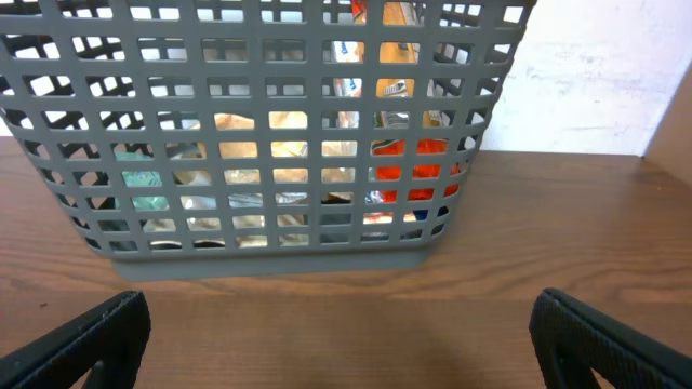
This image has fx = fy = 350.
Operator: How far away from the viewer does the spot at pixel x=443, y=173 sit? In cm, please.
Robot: Approximately 28.2 centimeters
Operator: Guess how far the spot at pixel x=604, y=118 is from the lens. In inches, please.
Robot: Approximately 23.5 inches
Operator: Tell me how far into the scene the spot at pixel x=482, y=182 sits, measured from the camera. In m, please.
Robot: Approximately 0.523 meters
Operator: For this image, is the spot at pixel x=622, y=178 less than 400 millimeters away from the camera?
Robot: No
